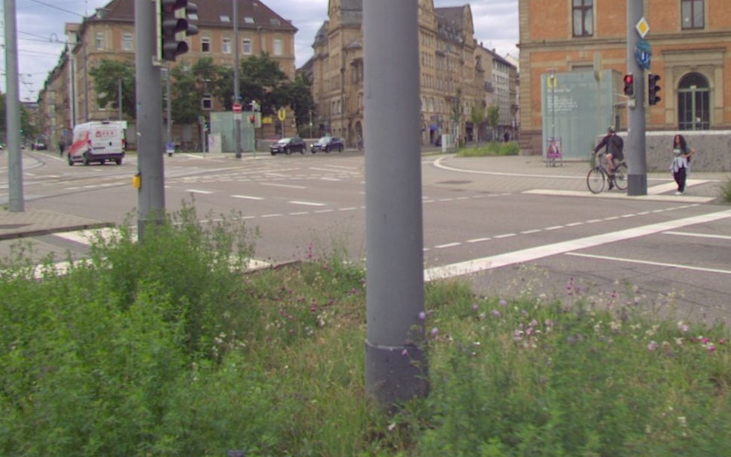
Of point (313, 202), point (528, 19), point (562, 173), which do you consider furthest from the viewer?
point (528, 19)

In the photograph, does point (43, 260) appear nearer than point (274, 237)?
Yes

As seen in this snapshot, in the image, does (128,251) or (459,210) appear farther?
(459,210)

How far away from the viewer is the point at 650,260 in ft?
27.2

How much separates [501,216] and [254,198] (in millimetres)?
8855

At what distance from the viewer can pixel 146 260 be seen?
9212 mm

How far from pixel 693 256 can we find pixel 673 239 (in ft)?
6.54

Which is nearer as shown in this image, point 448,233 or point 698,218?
point 448,233

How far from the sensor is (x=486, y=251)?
9513 mm

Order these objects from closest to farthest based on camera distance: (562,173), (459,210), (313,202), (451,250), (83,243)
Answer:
(451,250) < (83,243) < (459,210) < (313,202) < (562,173)

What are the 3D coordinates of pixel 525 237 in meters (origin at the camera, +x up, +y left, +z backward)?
(-0.13, -2.39, -11.04)

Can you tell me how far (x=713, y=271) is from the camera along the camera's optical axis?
7.55 m

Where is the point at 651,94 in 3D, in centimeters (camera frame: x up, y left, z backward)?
(728, -1611, -4053)

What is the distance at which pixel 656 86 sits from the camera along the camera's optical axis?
40489mm

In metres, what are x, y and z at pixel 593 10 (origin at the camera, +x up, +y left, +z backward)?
(12.34, -13.31, -41.90)

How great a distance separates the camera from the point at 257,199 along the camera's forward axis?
68.1 feet

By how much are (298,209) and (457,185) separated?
1005cm

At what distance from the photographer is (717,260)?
836 centimetres

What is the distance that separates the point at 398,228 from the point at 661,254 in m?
4.63

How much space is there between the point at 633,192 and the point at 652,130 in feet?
77.9

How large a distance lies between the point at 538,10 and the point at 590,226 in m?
33.8

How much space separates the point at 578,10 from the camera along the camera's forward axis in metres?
42.4

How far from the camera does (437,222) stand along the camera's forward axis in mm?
13637
